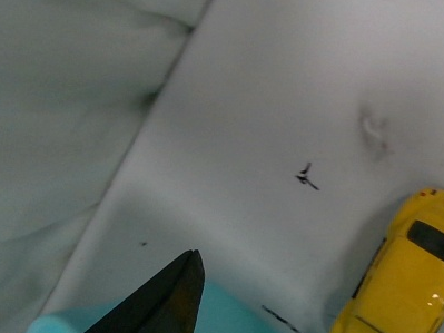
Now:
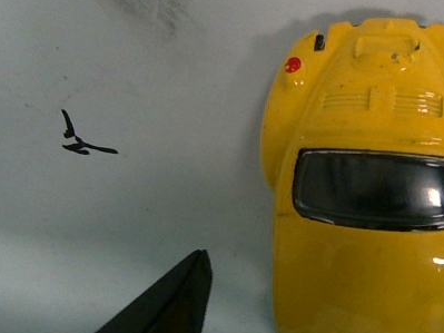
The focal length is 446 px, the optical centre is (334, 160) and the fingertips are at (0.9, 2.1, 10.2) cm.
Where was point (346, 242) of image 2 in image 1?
[418, 252]
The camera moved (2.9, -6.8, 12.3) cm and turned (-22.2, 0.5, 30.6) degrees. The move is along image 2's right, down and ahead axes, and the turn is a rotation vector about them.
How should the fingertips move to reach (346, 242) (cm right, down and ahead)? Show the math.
Match in image 1: (418, 252)
Lens distortion: small
Corrected for the turn = (418, 252) rotated by (22.2, -0.5, -30.6) degrees = (405, 29)
Disparity in y = 29 - 242 = -213 px
Pixels from centre = 29 - 160 = -131 px
Depth = (focal length · move down - pixels from centre · move ahead) / disparity = (446 · (-6.8) - (-131) · 12.3) / (-213) = (-3032.8 - (-1611.3)) / (-213) = -1421.5 / (-213) = 6.7 cm
Right of the camera = (x - centre x) · depth / focal length = (346 - 334) · 6.7 / 446 = 0.2 cm
Down from the camera = (y - centre y) · depth / focal length = (242 - 160) · 6.7 / 446 = 1.2 cm
From the fingertips = (right, down, depth) - fingertips = (0.2, 1.2, 6.7) - (0.9, 2.1, 10.2) = (-0.7, -0.9, -3.5) cm
Between the fingers? no
